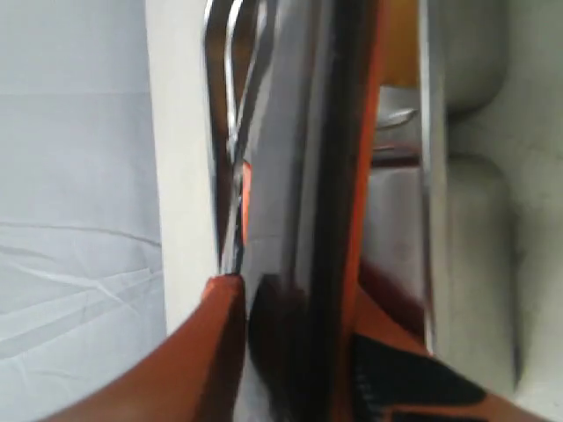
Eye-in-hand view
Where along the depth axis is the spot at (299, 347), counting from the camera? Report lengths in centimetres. 7.7
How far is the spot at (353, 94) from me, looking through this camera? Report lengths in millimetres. 73
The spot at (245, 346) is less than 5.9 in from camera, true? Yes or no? Yes.
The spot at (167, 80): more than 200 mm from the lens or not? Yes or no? Yes.
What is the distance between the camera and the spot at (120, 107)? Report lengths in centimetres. 57.7
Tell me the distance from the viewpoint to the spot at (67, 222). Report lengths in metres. 0.556
